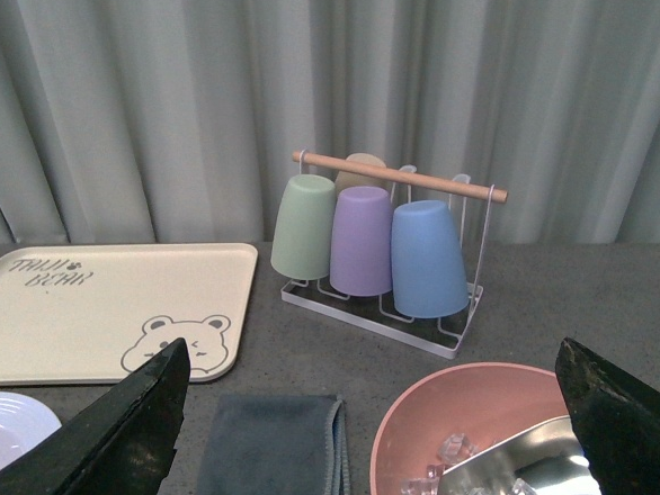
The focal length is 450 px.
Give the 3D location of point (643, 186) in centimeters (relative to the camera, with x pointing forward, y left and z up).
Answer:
(68.0, -47.8, 9.4)

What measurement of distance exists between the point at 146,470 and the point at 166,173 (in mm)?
633

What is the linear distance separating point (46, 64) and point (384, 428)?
1.936 feet

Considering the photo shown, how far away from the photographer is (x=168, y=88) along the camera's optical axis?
1.928 ft

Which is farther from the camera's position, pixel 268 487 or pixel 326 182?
pixel 326 182

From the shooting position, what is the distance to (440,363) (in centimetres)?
48.0

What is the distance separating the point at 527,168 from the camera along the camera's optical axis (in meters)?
0.66

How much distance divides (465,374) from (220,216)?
467 mm

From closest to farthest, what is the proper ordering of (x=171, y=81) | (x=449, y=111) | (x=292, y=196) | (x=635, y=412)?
1. (x=635, y=412)
2. (x=292, y=196)
3. (x=171, y=81)
4. (x=449, y=111)

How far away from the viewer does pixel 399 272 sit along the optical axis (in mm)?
460

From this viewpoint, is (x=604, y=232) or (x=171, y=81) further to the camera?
(x=604, y=232)

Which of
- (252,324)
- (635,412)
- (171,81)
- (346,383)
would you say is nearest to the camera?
(635,412)

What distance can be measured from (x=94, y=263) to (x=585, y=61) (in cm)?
74.6

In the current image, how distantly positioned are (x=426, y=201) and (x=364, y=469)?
0.25m

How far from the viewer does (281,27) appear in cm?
57.0

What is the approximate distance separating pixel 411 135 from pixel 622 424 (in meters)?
0.63

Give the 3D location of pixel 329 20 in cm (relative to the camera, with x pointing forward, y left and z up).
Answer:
(58.5, 0.1, 29.7)

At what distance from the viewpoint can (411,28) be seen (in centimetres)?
59.1

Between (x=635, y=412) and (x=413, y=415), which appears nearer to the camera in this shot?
(x=635, y=412)

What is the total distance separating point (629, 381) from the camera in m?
0.08

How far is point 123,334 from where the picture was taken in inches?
20.84

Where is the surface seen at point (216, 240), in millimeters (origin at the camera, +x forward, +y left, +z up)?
(711, 180, 12)

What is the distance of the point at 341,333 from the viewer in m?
0.52
